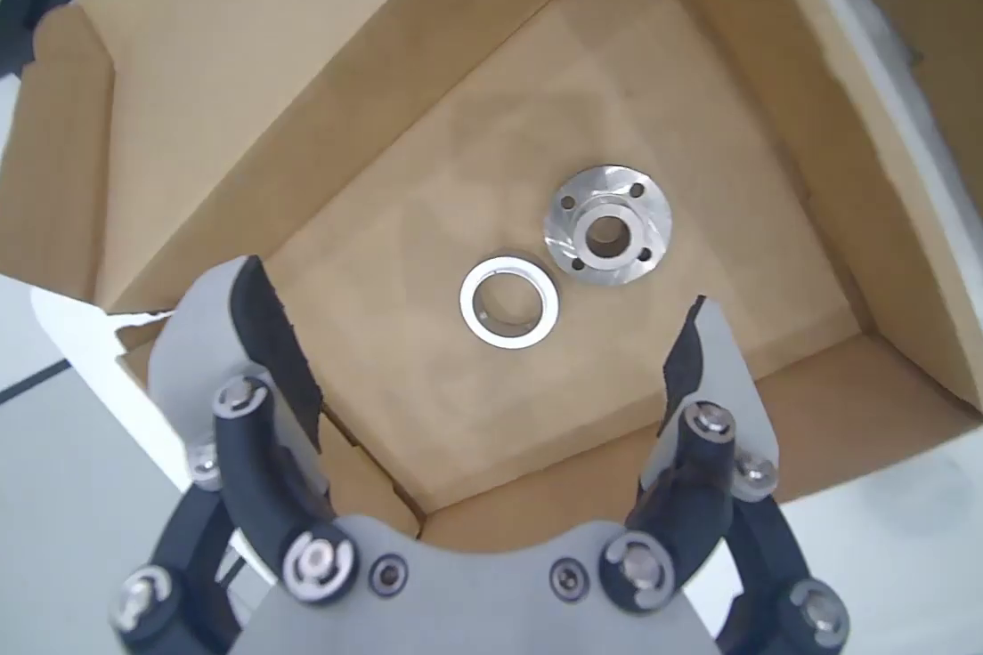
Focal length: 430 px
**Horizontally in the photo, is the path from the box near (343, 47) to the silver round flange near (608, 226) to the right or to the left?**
right

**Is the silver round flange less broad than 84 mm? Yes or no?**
Yes.

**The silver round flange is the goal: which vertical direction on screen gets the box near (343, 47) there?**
down

